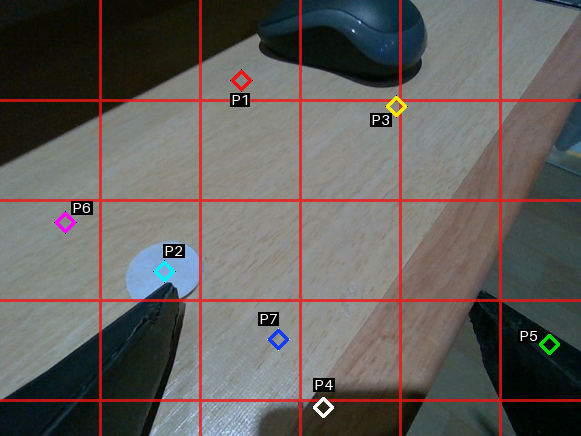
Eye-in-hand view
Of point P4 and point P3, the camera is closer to point P4.
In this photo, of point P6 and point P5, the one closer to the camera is point P5.
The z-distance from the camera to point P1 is 19.6 cm.
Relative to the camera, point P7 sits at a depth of 10.3 cm.
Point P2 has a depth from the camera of 11.7 cm.
